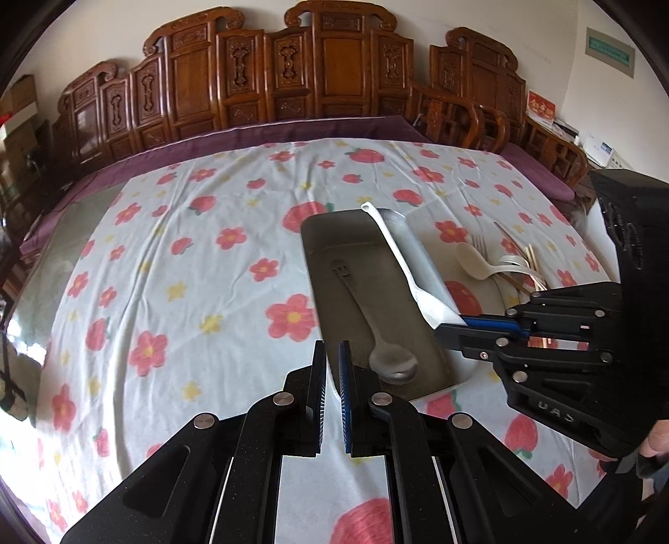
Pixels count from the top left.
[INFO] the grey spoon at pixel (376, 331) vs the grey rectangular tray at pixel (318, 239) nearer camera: grey spoon
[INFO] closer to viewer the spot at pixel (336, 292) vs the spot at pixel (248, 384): spot at pixel (248, 384)
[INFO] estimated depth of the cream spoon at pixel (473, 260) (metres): 0.319
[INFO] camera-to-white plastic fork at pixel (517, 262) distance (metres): 0.320
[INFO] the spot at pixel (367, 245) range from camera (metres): 0.320
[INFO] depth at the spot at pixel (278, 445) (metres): 0.061
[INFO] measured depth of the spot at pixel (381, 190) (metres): 0.412
